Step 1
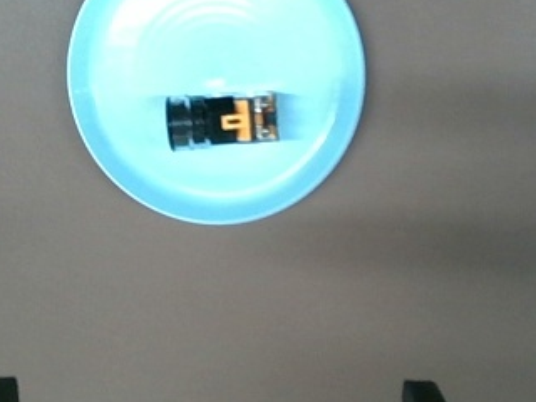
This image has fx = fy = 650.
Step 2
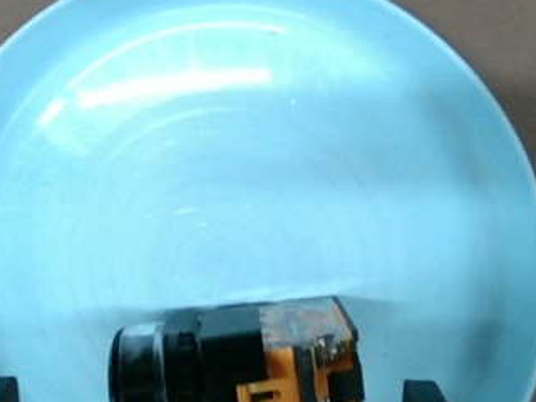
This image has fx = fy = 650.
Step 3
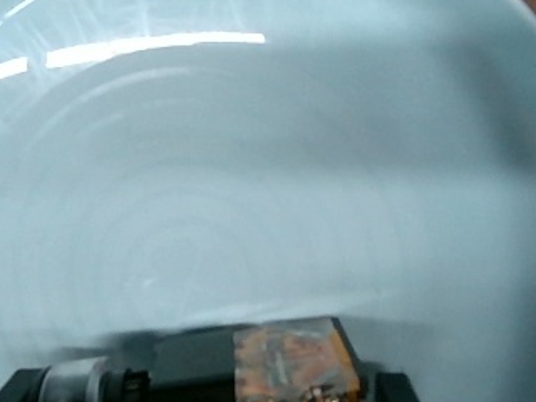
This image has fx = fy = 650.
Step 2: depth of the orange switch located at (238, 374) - 17.2 cm
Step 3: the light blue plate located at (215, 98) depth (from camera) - 14.1 cm
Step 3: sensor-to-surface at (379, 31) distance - 13.5 cm
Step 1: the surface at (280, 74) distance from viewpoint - 40.7 cm
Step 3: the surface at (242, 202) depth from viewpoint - 14.6 cm
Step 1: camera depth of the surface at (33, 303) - 46.1 cm
